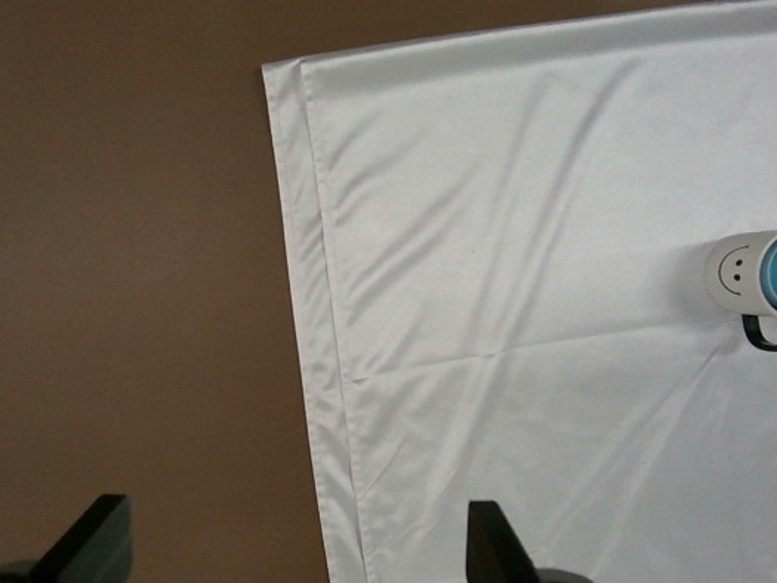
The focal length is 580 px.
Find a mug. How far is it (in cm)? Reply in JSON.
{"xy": [754, 274], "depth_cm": 54.7}
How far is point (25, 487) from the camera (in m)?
0.640
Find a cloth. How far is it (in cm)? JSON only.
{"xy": [511, 199], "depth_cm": 62.1}
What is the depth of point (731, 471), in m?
0.639
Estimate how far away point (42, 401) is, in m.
0.635
